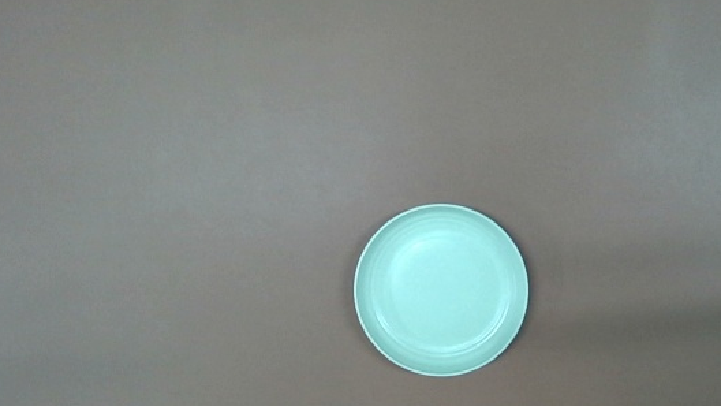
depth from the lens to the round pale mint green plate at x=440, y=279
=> Close to 627 millimeters.
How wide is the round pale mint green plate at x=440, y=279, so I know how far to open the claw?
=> It's about 199 millimeters across.
